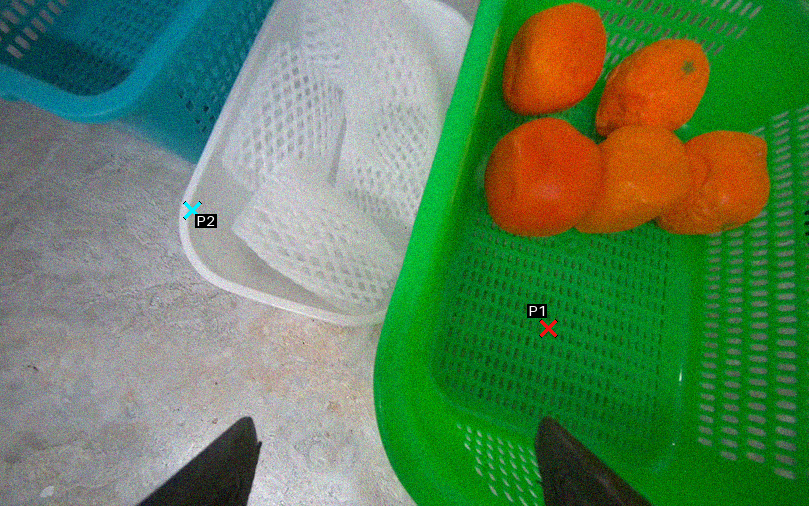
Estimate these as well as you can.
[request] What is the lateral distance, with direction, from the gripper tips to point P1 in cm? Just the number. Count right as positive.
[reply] 12.6
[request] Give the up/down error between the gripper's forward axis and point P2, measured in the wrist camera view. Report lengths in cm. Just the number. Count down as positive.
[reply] -3.8
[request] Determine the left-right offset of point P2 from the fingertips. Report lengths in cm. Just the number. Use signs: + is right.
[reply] -12.8
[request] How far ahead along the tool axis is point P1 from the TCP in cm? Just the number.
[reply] 12.5
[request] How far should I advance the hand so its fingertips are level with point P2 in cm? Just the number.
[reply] 11.2
